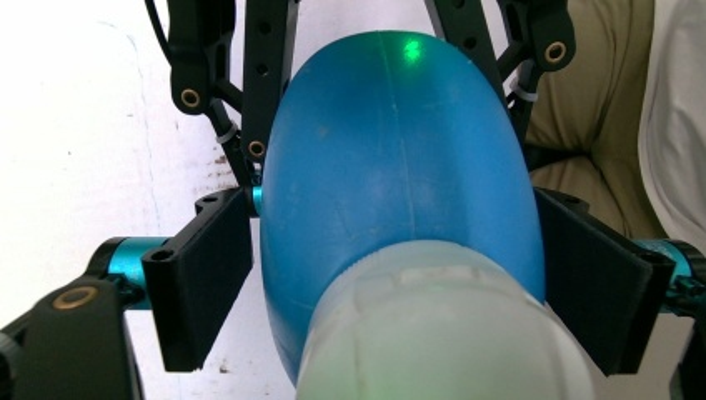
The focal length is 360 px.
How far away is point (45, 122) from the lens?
0.966ft

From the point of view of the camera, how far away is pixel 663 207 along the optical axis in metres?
0.38

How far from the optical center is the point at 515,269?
67 mm

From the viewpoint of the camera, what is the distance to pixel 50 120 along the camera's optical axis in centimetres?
29.4

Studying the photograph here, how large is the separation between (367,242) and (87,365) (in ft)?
0.14

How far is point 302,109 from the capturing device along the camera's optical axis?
0.231 ft

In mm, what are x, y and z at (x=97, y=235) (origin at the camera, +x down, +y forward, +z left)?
(30, 302, 215)

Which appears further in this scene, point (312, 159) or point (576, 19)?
point (576, 19)

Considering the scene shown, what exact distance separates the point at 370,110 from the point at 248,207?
0.208 ft

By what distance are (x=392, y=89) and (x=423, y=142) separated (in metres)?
0.01

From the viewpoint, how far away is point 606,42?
1.284ft

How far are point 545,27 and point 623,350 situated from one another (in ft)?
0.27

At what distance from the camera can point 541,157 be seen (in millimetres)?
494

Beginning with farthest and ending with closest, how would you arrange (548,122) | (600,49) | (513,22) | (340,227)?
(548,122) → (600,49) → (513,22) → (340,227)

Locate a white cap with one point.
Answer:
(442, 334)

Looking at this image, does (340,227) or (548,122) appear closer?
(340,227)

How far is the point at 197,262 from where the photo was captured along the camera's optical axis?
7.7cm

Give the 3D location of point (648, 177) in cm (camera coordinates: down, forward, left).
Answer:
(-2.4, 38.5, -31.7)
